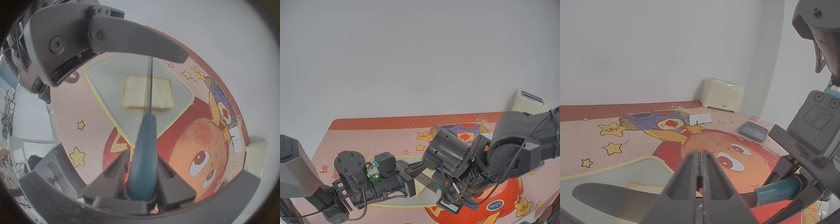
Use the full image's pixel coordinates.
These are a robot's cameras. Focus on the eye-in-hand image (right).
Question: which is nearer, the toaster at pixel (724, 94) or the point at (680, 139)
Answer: The point at (680, 139).

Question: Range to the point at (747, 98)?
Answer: Approx. 1414 mm.

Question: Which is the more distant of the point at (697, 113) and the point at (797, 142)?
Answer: The point at (697, 113).

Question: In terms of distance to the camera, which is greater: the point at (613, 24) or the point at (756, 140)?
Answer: The point at (756, 140).

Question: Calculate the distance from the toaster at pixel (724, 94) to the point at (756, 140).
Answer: Approx. 321 mm.

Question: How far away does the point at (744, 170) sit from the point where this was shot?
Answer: Approx. 257 mm.

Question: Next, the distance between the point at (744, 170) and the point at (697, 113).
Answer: Approx. 333 mm.

